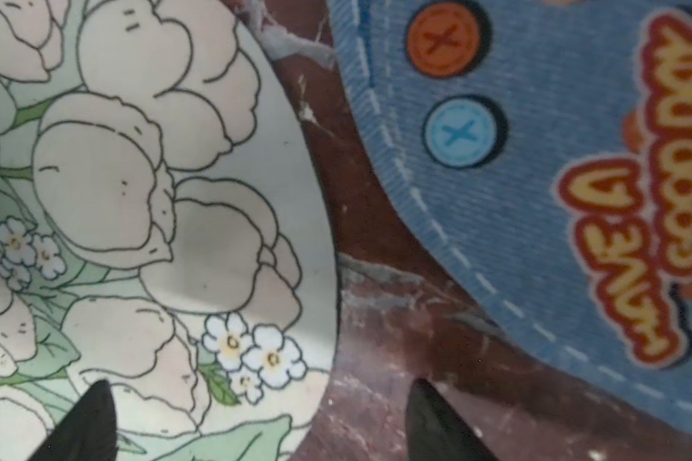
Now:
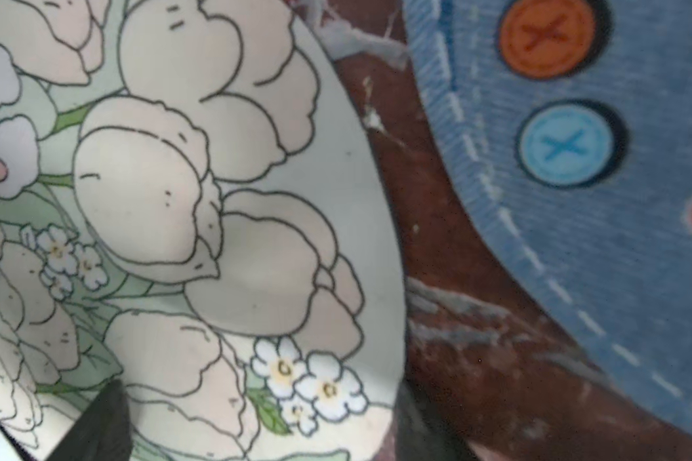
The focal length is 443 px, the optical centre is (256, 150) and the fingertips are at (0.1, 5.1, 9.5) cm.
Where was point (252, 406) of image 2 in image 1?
[204, 381]
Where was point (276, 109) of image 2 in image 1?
[223, 104]
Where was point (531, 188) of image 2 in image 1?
[435, 170]
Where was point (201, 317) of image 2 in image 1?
[155, 299]
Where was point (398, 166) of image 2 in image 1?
[328, 154]
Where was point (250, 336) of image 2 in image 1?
[202, 314]
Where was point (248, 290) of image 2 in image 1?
[199, 270]
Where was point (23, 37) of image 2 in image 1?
out of view
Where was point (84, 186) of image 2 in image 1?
[43, 178]
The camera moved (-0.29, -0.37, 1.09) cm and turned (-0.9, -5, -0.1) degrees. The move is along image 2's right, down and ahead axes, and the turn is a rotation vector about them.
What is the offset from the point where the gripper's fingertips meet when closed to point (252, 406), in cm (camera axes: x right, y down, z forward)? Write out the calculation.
Match in image 1: (204, 381)
Lens distortion: small
Corrected for the turn = (204, 381) rotated by (0.9, 5, 0.1) degrees = (243, 371)
Parallax in y = 371 − 406 = -35 px
Pixels from centre = 371 − 150 = 221 px
Depth = (focal length × move down − pixels from centre × move ahead) / parallax = (443 × (-0.37) − 221 × 1.09) / (-35) = (-163.91 − 240.89) / (-35) = -404.8 / (-35) = 11.6 cm
Right of the camera ≈ -0.1 cm
Down from the camera ≈ 6.3 cm
Offset = (right, down, depth) − fingertips = (-0.1, 6.3, 11.6) − (0.1, 5.1, 9.5) = (-0.2, 1.2, 2.1) cm
Between the fingers? no
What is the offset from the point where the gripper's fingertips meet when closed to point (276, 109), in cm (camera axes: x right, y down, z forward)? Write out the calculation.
Match in image 1: (223, 104)
Lens distortion: small
Corrected for the turn = (223, 104) rotated by (0.9, 5, 0.1) degrees = (262, 97)
Parallax in x = 262 − 276 = -14 px
Pixels from centre = 262 − 256 = 6 px
Depth = (focal length × move right − pixels from centre × move ahead) / parallax = (443 × (-0.29) − 6 × 1.09) / (-14) = (-128.47 − 6.54) / (-14) = -135.01 / (-14) = 9.6 cm
Right of the camera = (x − centre x) × depth / focal length = (276 − 256) × 9.6 / 443 = 0.4 cm
Down from the camera = (y − centre y) × depth / focal length = (109 − 150) × 9.6 / 443 = -0.9 cm
Offset = (right, down, depth) − fingertips = (0.4, -0.9, 9.6) − (0.1, 5.1, 9.5) = (0.3, -6.0, 0.1) cm
Between the fingers? no
